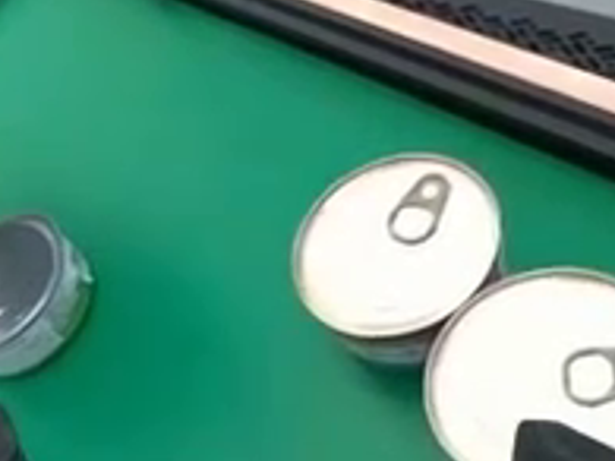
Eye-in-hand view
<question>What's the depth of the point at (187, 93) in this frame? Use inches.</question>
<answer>23.4</answer>
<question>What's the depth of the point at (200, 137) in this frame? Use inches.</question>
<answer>22.4</answer>
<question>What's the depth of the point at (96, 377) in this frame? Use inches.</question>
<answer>19.6</answer>
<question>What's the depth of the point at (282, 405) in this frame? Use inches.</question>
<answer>17.7</answer>
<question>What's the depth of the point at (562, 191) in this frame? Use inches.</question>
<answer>18.2</answer>
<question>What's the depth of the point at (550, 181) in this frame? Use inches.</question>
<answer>18.4</answer>
